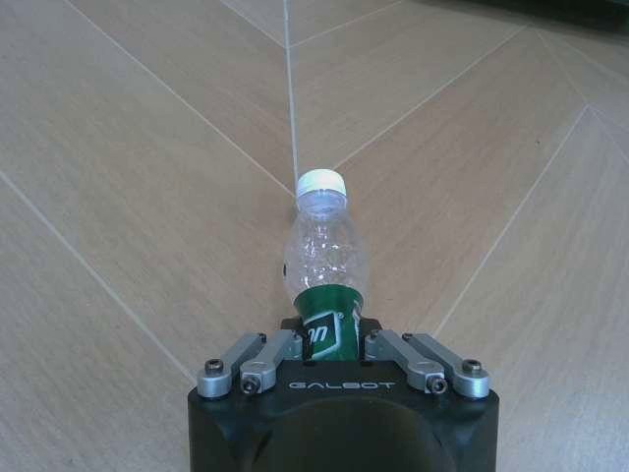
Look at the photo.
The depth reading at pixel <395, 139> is 14 inches.
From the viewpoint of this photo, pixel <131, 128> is 11 inches away.
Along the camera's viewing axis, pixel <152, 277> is 9 inches out.
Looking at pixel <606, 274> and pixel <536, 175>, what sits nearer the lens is pixel <606, 274>.
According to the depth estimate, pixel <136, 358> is 8 inches from the camera.
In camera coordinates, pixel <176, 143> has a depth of 11 inches.
